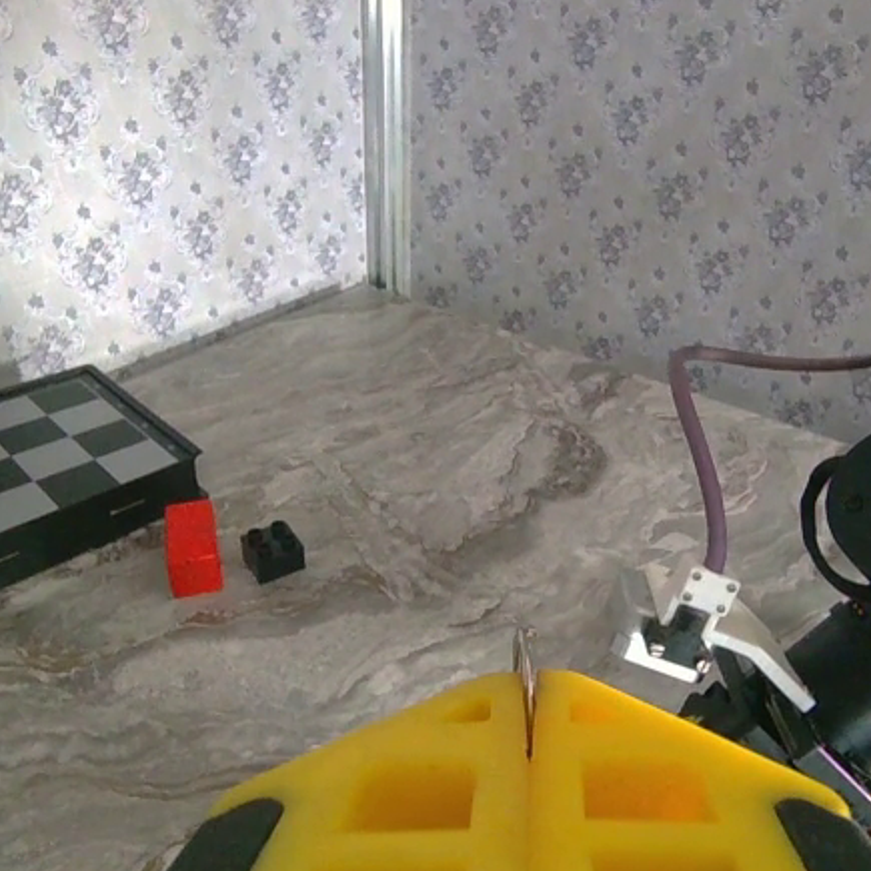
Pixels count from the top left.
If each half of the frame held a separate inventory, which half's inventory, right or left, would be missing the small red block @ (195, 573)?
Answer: right
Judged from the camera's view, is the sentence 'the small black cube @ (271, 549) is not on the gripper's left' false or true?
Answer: false
